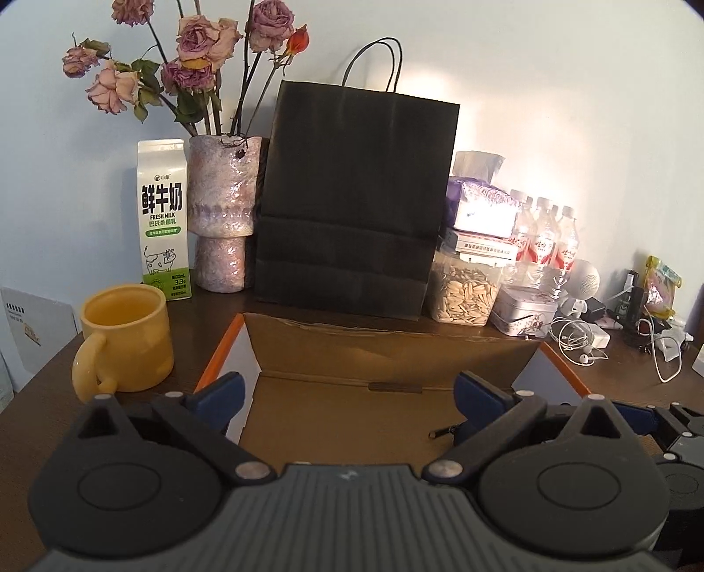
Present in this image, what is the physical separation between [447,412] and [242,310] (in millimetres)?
305

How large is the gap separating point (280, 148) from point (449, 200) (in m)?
0.24

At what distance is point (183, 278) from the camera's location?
439 millimetres

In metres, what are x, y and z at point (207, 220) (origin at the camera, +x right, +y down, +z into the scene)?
(-0.201, -0.104, 0.426)

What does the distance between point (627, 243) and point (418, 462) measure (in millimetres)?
729

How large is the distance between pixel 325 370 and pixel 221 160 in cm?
30.8

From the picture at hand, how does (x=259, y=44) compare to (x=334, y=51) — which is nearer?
(x=259, y=44)

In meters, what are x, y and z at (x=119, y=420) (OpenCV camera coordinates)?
(-0.061, 0.034, 0.067)

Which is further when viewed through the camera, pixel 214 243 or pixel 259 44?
pixel 214 243

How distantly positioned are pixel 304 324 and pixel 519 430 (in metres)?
0.25

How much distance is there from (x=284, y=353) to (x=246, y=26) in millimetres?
383

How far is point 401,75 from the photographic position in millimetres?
456

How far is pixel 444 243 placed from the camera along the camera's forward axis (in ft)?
1.47

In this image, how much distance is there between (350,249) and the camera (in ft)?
1.52

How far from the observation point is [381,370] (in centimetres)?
32.8

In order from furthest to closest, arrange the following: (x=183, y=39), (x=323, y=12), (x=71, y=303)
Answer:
1. (x=71, y=303)
2. (x=323, y=12)
3. (x=183, y=39)

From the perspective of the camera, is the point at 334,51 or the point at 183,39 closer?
the point at 183,39

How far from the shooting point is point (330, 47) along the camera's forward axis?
0.43m

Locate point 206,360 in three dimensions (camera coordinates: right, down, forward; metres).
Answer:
(-0.159, 0.074, 0.334)

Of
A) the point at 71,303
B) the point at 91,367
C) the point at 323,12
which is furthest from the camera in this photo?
the point at 71,303

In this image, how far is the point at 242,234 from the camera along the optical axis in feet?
1.49

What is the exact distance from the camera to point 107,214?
54.2cm

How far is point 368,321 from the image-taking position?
480 mm
